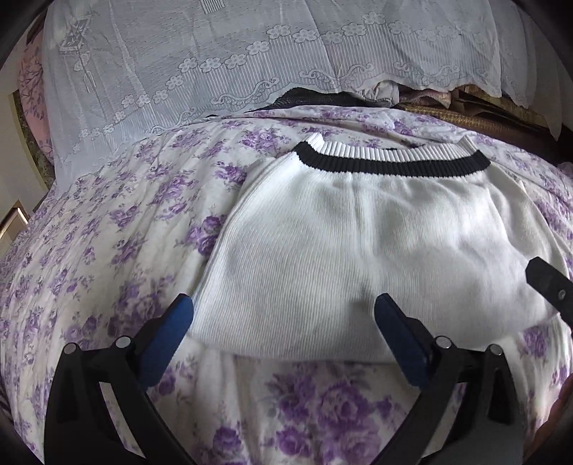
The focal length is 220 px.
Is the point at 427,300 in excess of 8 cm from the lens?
yes
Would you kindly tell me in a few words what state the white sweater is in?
Folded, lying flat
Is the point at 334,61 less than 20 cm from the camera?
no
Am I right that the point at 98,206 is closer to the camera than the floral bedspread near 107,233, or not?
no
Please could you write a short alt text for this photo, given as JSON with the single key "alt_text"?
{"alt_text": "A folded white sweater with a dark-striped neckline on a purple floral sheet, with black gripper fingers in front."}
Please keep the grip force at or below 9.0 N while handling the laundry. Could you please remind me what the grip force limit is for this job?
9.0 N
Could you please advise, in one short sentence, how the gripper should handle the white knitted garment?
Grip it gently and lift it slowly so the knit doesn't snag or stretch.
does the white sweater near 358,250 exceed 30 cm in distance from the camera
no
